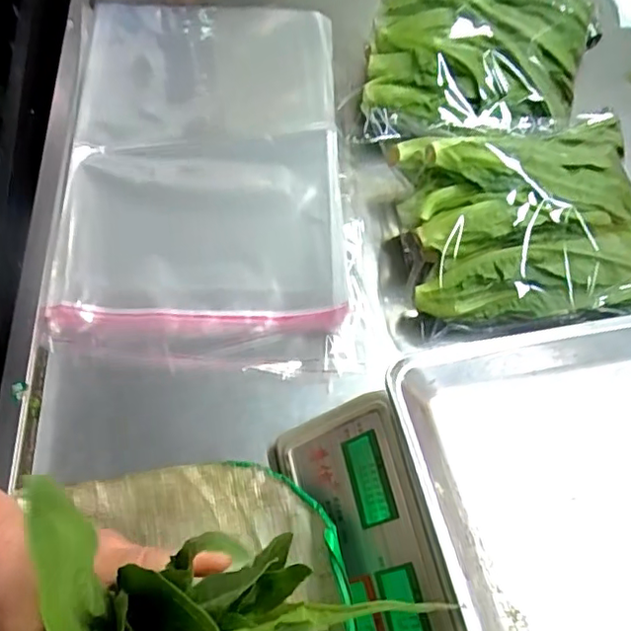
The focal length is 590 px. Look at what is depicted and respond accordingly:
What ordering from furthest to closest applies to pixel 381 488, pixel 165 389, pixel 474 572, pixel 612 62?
pixel 612 62, pixel 165 389, pixel 381 488, pixel 474 572

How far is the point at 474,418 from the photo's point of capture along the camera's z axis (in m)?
0.355

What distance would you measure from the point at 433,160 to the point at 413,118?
3.08 inches

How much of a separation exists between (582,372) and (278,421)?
0.687ft

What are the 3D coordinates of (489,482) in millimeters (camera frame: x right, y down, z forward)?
(98, 97, 343)

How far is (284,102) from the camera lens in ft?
2.244

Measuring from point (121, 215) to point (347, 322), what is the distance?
0.230 metres

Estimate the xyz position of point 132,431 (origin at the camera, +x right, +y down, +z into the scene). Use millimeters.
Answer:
(-140, 89, 433)

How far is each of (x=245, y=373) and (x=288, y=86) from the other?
370mm

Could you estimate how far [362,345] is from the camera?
0.495 meters

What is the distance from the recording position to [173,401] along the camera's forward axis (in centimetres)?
44.8

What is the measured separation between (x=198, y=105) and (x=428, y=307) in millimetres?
346

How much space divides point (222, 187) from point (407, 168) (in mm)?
169

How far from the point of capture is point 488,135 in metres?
0.517

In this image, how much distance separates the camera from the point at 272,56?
69.5 centimetres

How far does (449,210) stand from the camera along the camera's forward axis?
19.40 inches

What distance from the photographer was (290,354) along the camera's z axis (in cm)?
48.0

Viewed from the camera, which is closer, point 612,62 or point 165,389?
point 165,389

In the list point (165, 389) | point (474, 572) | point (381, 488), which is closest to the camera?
point (474, 572)

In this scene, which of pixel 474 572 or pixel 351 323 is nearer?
pixel 474 572

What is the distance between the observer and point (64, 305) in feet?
1.542

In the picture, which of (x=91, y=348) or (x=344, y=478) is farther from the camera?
(x=91, y=348)

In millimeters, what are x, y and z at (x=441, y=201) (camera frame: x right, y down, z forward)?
(97, -87, 497)
